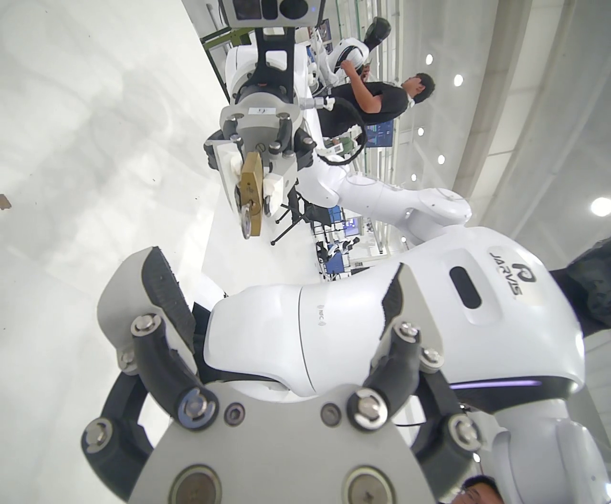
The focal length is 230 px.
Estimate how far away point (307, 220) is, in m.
2.800
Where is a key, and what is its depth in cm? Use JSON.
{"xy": [246, 223], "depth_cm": 14.3}
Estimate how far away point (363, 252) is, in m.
5.337
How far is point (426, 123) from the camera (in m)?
4.402
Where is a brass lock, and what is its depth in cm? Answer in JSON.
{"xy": [251, 183], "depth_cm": 13.0}
